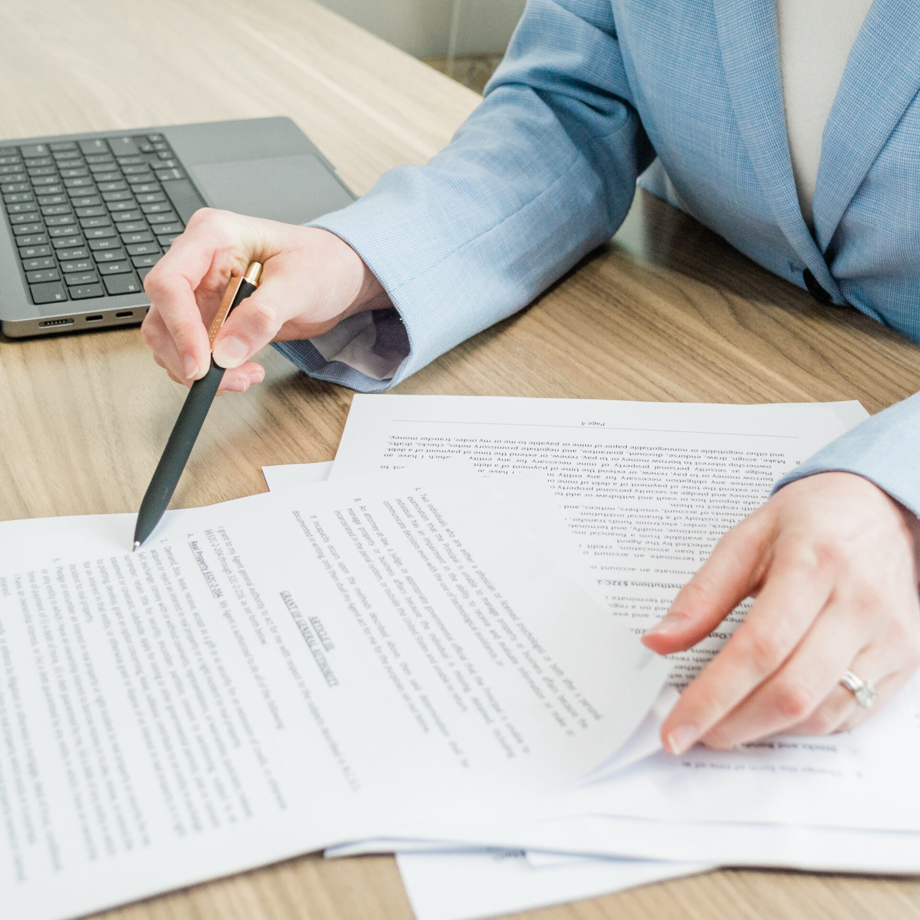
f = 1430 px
How wide is the pen at pixel (191, 414) where the fingers would close on it (cm)? A rough figure will do.
Answer: Around 1 cm across.
The pen at pixel (191, 414) or the laptop trackpad at pixel (271, 187): which one is nearer the camera?
Answer: Should be the pen.
Longest visible extent of the pen at pixel (191, 414) (cm)? A rough figure will do.
Answer: 12 cm end to end.
